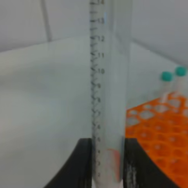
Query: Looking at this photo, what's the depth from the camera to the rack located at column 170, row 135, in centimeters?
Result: 39.7
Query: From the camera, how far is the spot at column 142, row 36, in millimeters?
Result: 851
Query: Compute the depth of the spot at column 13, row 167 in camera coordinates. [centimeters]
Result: 40.8
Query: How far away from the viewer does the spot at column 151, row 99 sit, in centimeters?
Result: 57.5
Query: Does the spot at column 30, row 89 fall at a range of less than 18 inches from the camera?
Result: no
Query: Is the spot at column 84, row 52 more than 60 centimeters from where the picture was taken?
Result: yes
